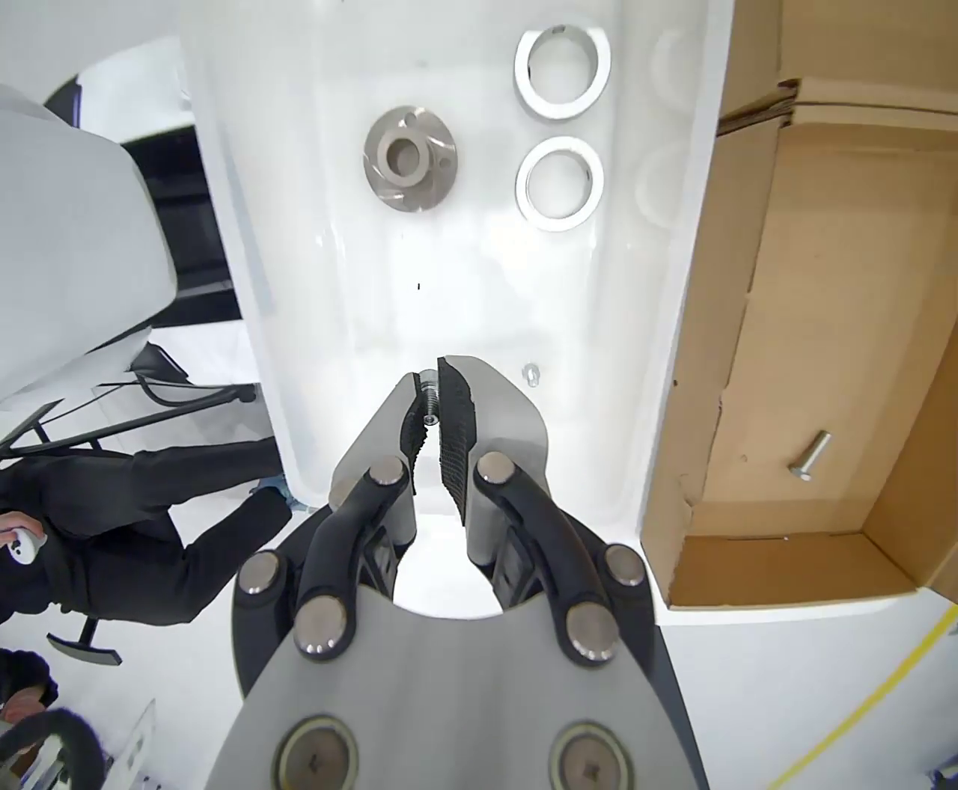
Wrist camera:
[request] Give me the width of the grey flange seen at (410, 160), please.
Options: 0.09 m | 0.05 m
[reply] 0.05 m
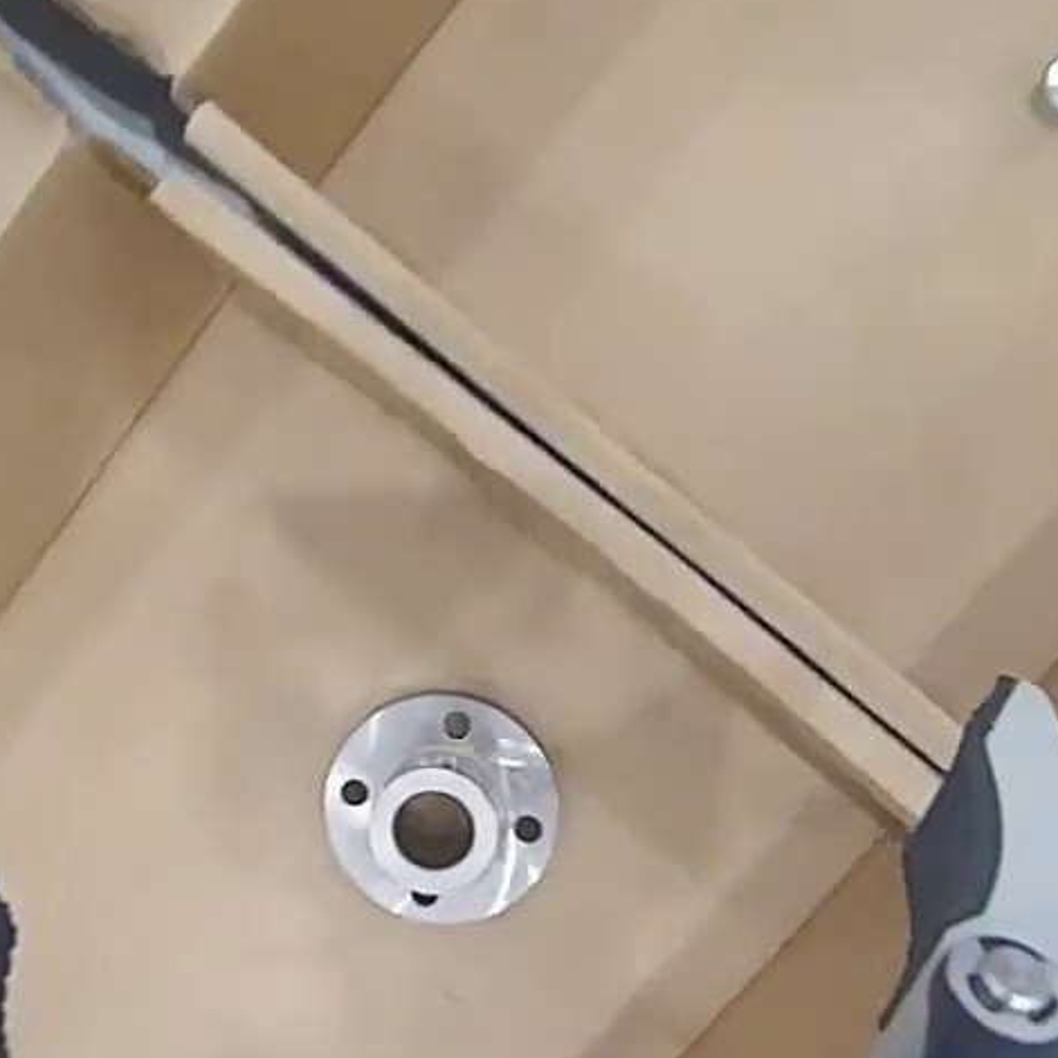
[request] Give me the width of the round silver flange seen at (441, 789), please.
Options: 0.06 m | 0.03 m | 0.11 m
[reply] 0.06 m
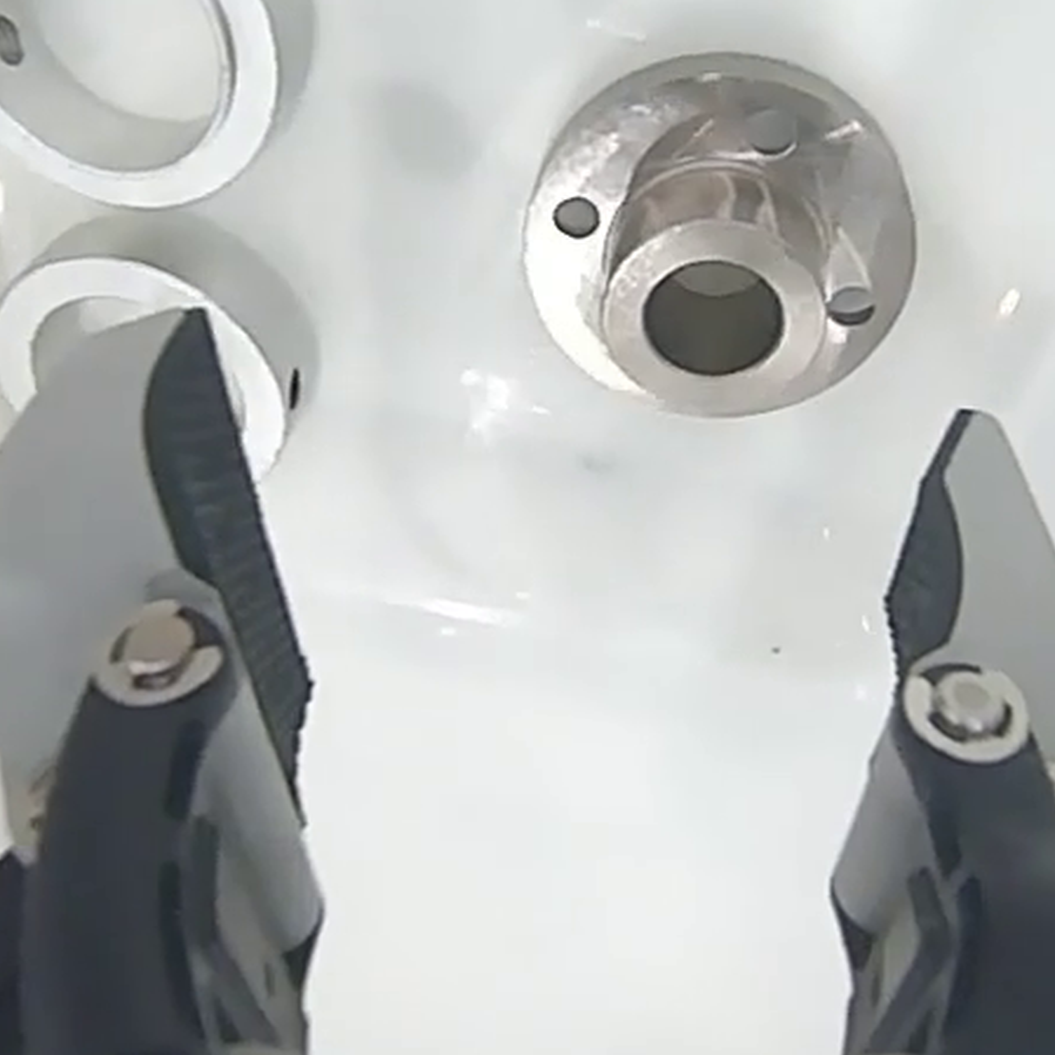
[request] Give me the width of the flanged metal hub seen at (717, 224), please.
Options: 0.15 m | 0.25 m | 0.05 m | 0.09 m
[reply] 0.05 m
